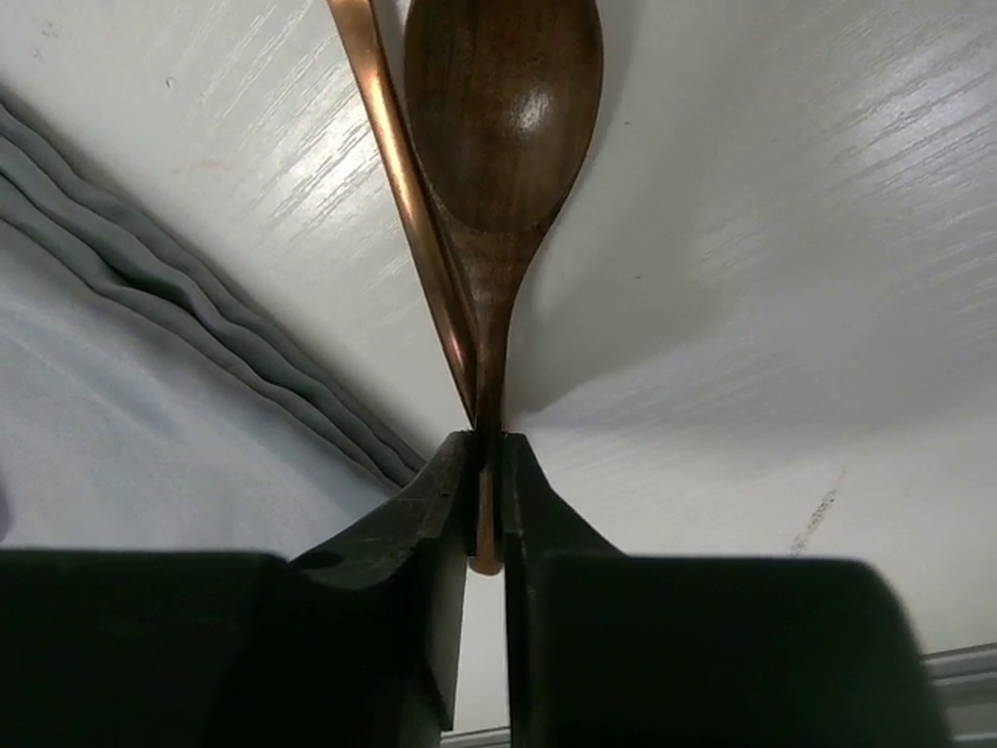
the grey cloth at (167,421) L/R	Left
